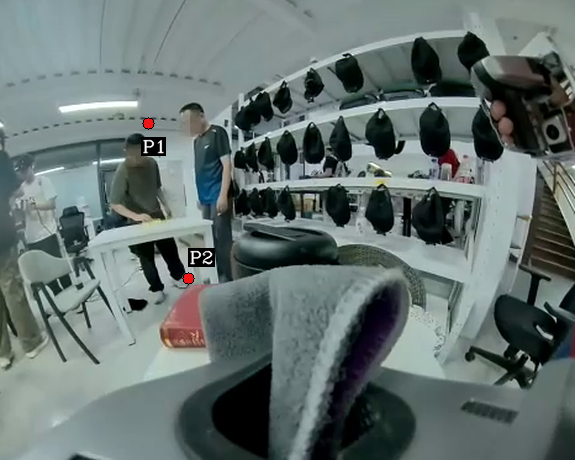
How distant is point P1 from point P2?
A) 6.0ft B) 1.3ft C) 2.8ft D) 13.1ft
D)
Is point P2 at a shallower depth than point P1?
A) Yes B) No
A)
